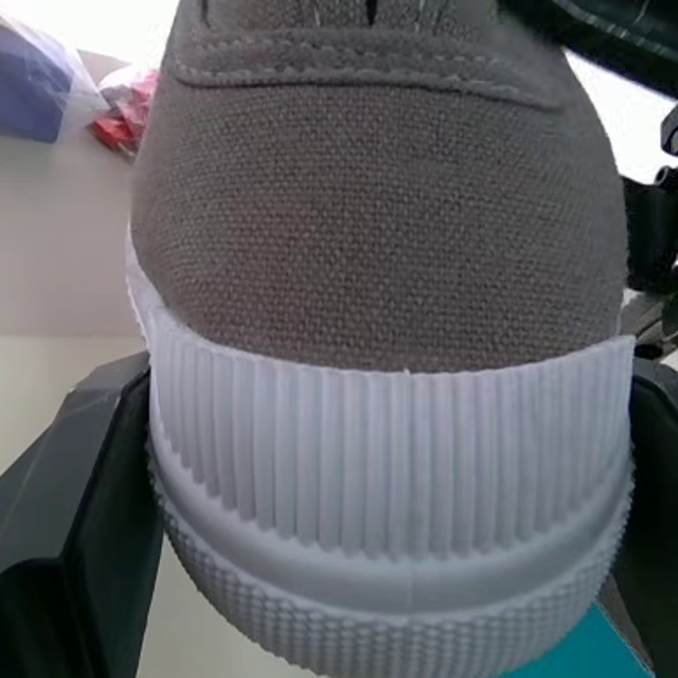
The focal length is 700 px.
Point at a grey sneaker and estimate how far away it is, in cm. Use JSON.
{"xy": [376, 250], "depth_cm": 6.5}
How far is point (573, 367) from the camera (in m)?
0.068
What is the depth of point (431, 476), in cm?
6.3
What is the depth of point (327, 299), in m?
0.065
